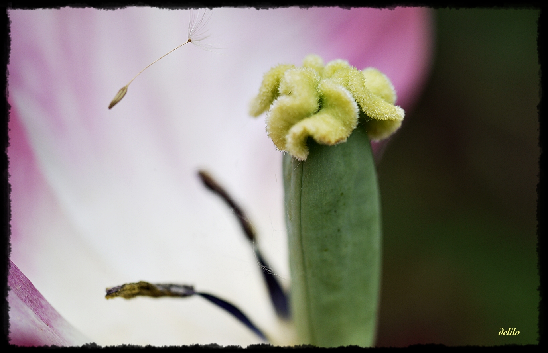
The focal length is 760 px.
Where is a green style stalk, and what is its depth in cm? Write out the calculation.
Pixel: (330, 191)
Opposite edges: (319, 57), (338, 344)
Span in pixels = √((338 - 319)² + (344 - 57)²) = 288 px
Actual span ≈ 2.5 cm
Depth = focal length · actual span / span in pixels = 760 · 2.5 / 288 = 6.6 cm
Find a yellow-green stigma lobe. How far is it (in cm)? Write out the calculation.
Pixel: (324, 104)
Opposite edges: (250, 107), (400, 107)
Span in pixels = 400 - 250 = 150 px
Actual span ≈ 1.3 cm
Depth = focal length · actual span / span in pixels = 760 · 1.3 / 150 = 6.6 cm
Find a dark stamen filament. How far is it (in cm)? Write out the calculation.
Pixel: (250, 234)
Opposite edges: (203, 170), (288, 317)
Span in pixels = √((288 - 203)² + (317 - 170)²) = 170 px
Actual span ≈ 1.9 cm
Depth = focal length · actual span / span in pixels = 760 · 1.9 / 170 = 8.5 cm
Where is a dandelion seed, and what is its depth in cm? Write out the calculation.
Pixel: (193, 38)
Opposite edges: (108, 106), (211, 13)
Span in pixels = √((211 - 108)² + (106 - 13)²) = 139 px
Actual span ≈ 1.3 cm
Depth = focal length · actual span / span in pixels = 760 · 1.3 / 139 = 7.1 cm
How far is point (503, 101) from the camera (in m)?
0.116
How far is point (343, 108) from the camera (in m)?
0.062
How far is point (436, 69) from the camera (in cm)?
12.3
